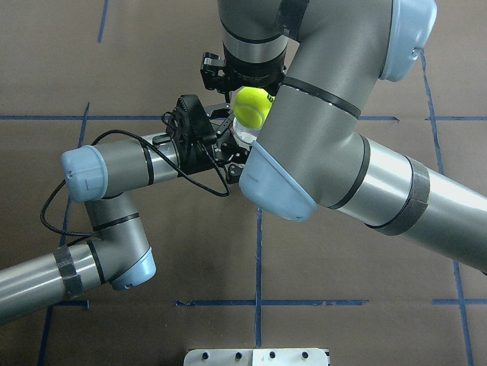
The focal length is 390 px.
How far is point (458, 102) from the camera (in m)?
0.916
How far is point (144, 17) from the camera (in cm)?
99.4
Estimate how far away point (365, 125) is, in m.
0.895
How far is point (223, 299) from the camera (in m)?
0.759
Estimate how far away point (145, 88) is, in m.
0.928
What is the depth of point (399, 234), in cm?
37.7
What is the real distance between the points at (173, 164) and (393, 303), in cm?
50.1
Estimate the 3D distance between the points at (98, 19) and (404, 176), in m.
0.924
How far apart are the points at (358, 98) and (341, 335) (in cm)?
56.4
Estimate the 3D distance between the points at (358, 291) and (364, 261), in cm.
5.9
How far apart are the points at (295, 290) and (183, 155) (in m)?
0.366
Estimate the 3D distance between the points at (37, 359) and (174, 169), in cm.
46.5
